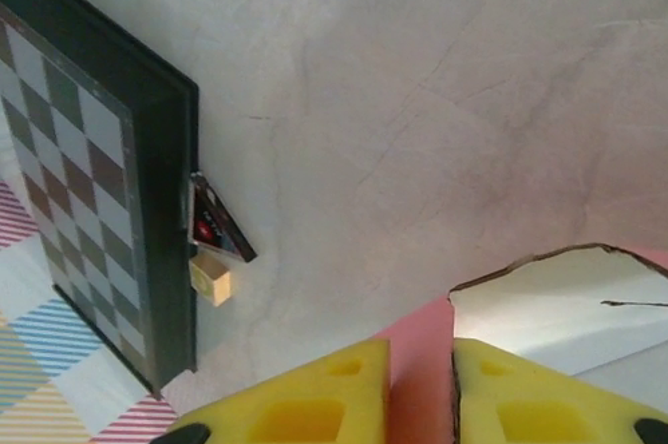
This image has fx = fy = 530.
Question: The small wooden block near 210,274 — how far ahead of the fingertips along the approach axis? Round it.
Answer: ~24cm

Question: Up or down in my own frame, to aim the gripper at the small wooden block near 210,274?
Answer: down

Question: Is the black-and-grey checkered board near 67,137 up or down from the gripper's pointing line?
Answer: down

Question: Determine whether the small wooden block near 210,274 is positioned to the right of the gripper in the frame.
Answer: no

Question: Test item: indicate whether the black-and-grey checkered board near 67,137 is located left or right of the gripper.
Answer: left

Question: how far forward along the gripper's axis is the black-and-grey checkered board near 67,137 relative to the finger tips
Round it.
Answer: ~26cm

